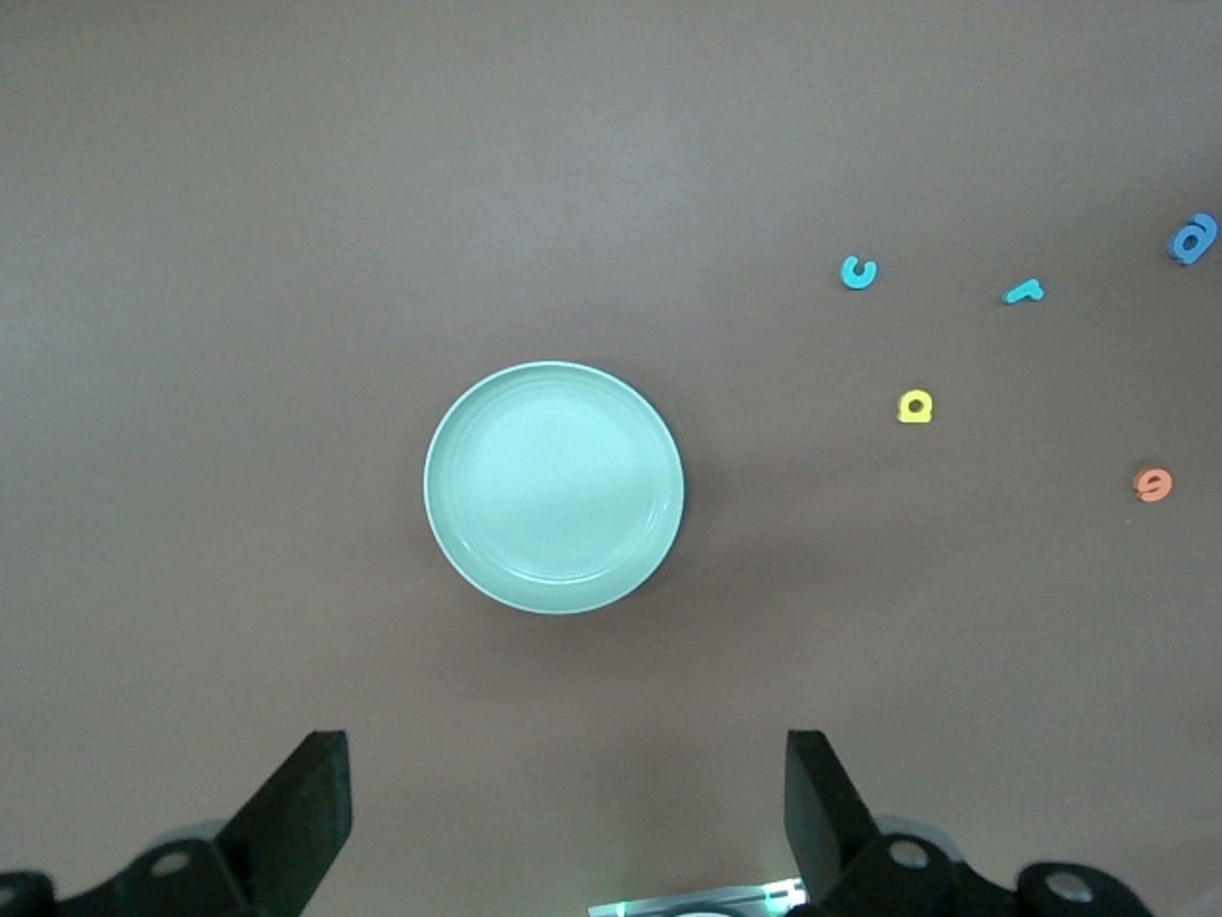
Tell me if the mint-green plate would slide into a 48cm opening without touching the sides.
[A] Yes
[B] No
[A]
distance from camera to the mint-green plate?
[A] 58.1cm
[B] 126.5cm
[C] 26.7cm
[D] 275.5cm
[A]
